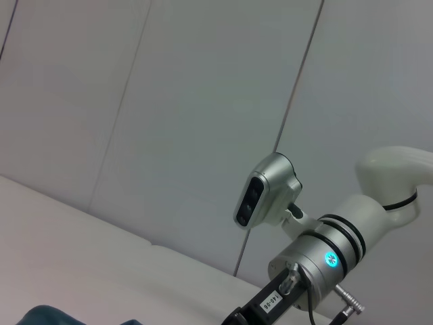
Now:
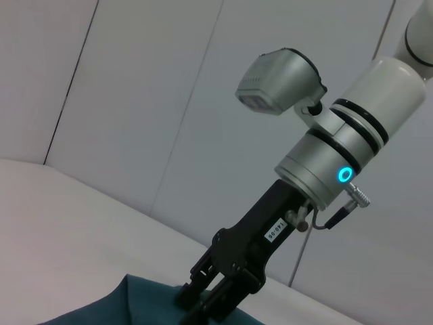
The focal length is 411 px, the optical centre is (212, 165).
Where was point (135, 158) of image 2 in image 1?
[69, 152]
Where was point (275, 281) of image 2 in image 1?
[219, 270]
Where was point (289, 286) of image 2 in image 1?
[235, 275]
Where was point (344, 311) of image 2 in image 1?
hidden
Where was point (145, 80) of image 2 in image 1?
[77, 69]
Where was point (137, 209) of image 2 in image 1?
[73, 206]
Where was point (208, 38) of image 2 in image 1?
[142, 24]
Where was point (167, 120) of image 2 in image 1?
[102, 110]
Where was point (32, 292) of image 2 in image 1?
out of view
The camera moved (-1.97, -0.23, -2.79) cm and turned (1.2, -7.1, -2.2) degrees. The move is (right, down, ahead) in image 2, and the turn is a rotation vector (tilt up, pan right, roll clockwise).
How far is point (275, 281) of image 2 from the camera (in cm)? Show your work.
Same point in image 1: (219, 270)
Lens distortion: small
With the camera's turn undone = (219, 270) rotated by (-1.2, 7.1, 2.2) degrees = (266, 281)
Disparity in x = 266 - 275 = -9 px, too small to triangulate
Depth: about 86.9 cm
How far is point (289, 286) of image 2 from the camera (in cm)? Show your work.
Same point in image 1: (235, 275)
Lens distortion: small
With the camera's turn undone = (235, 275) rotated by (-1.2, 7.1, 2.2) degrees = (282, 288)
Disparity in x = 282 - 289 = -7 px, too small to triangulate
Depth: about 86.6 cm
